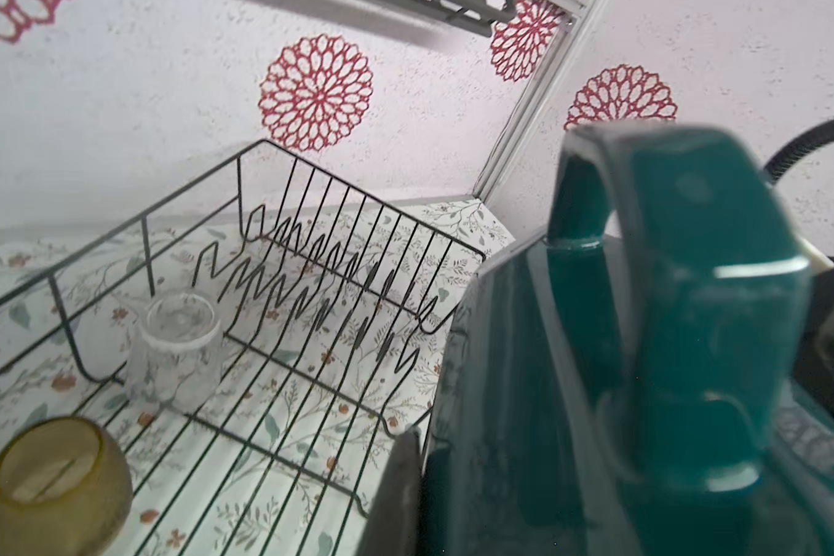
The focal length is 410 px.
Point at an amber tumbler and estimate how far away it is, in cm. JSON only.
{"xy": [57, 500], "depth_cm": 21.6}
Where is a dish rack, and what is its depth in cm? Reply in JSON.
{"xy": [269, 398], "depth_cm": 40.5}
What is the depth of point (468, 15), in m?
0.543
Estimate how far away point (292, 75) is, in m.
0.515
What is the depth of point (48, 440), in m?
0.236
